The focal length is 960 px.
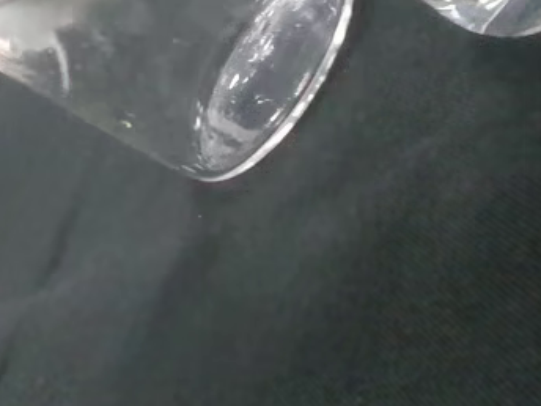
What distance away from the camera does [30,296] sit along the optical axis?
29.0cm

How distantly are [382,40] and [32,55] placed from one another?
7.0cm

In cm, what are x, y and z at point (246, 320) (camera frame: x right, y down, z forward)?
(-0.5, 2.2, 17.9)

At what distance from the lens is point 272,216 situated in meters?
0.190

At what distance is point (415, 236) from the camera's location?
14.9 cm

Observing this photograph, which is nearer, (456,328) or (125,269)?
(456,328)

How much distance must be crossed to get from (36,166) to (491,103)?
0.238 m

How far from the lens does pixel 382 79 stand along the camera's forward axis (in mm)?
181

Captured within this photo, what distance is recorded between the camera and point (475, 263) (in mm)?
135

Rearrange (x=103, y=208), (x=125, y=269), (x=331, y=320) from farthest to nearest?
(x=103, y=208)
(x=125, y=269)
(x=331, y=320)

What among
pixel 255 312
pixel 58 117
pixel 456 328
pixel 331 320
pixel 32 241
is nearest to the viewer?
pixel 456 328

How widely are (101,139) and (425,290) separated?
0.611 feet

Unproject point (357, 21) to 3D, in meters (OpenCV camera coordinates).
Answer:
(0.018, -0.038, 0.201)

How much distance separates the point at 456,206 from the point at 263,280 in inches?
1.93

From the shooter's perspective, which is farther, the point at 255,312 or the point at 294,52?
the point at 294,52

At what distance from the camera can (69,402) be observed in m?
0.228

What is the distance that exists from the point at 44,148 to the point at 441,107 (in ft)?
0.740

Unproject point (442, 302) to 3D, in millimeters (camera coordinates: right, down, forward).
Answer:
(25, 14, 137)

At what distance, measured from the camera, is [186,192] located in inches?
9.13

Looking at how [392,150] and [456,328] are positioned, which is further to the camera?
[392,150]

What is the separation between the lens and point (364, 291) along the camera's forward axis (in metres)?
0.153

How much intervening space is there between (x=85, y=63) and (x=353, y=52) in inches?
2.16

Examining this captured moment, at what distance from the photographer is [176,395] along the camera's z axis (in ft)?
0.614
